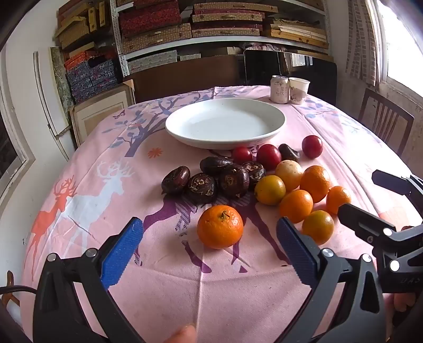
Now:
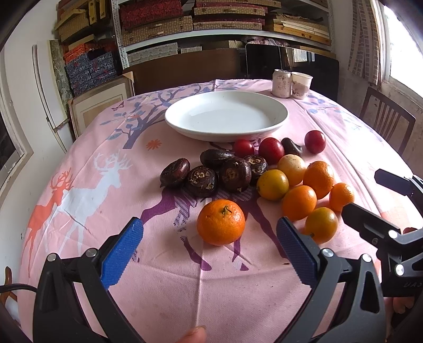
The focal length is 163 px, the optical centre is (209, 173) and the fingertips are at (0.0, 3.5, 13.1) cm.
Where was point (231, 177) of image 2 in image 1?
[230, 184]
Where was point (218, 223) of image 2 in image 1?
[217, 228]
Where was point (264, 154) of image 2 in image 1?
[262, 161]
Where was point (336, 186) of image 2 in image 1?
[333, 189]
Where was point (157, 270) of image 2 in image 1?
[160, 273]
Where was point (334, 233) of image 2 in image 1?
[330, 235]
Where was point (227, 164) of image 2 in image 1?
[225, 171]
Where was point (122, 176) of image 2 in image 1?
[125, 183]
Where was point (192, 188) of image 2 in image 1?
[193, 194]
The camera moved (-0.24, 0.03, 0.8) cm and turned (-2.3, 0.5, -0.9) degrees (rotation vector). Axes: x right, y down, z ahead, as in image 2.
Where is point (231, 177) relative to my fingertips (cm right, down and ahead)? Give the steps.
Same point in image 1: (230, 184)
Lens distortion: small
Corrected for the turn = (230, 184) rotated by (2.3, -0.5, 0.9) degrees = (228, 178)
Shift in x = 228 - 231 = -3 px, too small to triangulate
Depth ≈ 18.9 cm
Right of the camera = (x - centre x) · depth / focal length = (231 - 209) · 18.9 / 163 = 2.6 cm
Down from the camera = (y - centre y) · depth / focal length = (177 - 173) · 18.9 / 163 = 0.5 cm
Offset = (right, down, depth) - fingertips = (2.6, 0.5, 18.9) - (0.0, 3.5, 13.1) = (2.6, -3.0, 5.8) cm
Would the fingertips close on that exact spot? no
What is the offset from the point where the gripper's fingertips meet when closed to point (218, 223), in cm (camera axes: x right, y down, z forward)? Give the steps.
Same point in image 1: (217, 228)
Lens distortion: small
Corrected for the turn = (217, 228) rotated by (2.3, -0.5, 0.9) degrees = (215, 221)
Shift in x = 215 - 218 = -3 px, too small to triangulate
Depth ≈ 13.3 cm
Right of the camera ≈ 0.8 cm
Down from the camera ≈ 4.3 cm
Offset = (right, down, depth) - fingertips = (0.8, 4.3, 13.3) - (0.0, 3.5, 13.1) = (0.8, 0.8, 0.2) cm
Would the fingertips close on that exact spot? yes
